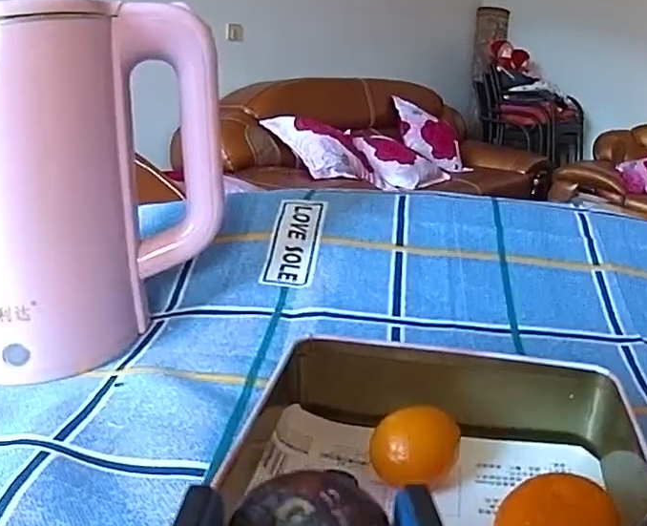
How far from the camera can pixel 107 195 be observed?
315 mm

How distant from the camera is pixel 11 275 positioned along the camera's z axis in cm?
28.5

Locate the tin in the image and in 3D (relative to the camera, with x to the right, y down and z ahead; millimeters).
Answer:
(620, 404), at (125, 55, 217)

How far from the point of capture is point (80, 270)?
30.7 centimetres

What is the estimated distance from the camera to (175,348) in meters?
0.342

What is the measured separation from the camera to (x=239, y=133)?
2412 millimetres

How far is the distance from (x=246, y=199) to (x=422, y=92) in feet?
10.522

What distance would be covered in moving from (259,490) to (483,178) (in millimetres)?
3090

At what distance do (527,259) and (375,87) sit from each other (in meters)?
2.927

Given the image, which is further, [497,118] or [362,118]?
[497,118]

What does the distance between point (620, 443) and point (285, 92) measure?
8.819 feet

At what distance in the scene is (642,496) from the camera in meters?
0.174

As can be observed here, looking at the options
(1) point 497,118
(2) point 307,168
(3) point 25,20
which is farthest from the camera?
(1) point 497,118

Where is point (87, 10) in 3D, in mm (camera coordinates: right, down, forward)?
(-124, -141, 276)

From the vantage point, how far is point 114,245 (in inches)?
12.86

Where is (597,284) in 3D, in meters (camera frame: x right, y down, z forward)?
(0.203, 0.011, 0.400)

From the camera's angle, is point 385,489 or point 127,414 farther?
point 127,414

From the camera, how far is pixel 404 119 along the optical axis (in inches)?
121.94
